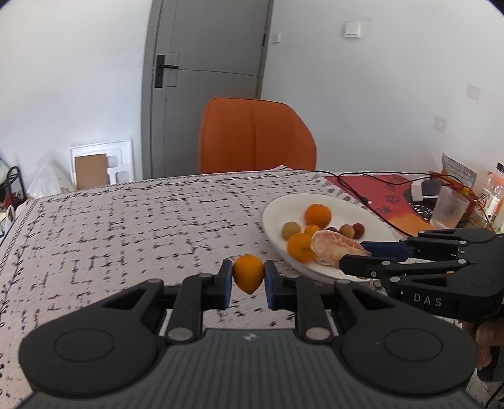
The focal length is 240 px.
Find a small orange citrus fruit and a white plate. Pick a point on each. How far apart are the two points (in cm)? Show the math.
Small orange citrus fruit: at (247, 267), depth ~ 13.8 cm
White plate: at (289, 208), depth ~ 36.3 cm
Gap across the image ~ 7.4 cm
Depth gap = 36.3 - 13.8 = 22.5 cm
Total distance = sqrt(gap across the image**2 + depth gap**2) = sqrt(7.4**2 + 22.5**2) = 23.7 cm
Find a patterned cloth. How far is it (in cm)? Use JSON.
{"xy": [77, 247], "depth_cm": 25.0}
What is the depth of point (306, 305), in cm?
7.7
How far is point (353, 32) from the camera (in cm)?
80.8
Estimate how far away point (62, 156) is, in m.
1.216
